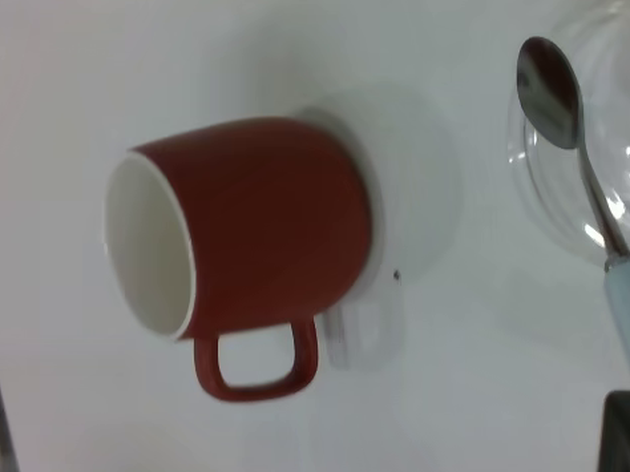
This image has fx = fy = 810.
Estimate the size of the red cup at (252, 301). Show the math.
Actual span ~ 12.1 cm
Edges: (217, 125), (272, 397)
Span in the image = sqrt((272 - 217)**2 + (397 - 125)**2) = 278 px
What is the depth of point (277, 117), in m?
0.348
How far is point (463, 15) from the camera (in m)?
0.286
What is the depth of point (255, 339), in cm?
43.9
